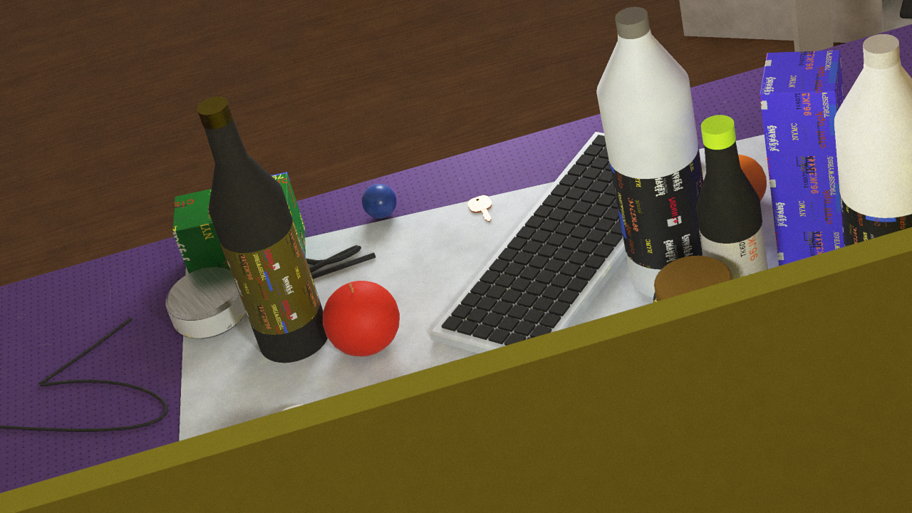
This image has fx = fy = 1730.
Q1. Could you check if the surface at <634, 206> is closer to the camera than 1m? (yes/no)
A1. no

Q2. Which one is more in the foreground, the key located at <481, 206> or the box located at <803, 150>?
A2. The box is nearer the lens.

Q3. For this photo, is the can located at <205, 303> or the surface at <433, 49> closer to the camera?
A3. It's the can located at <205, 303>.

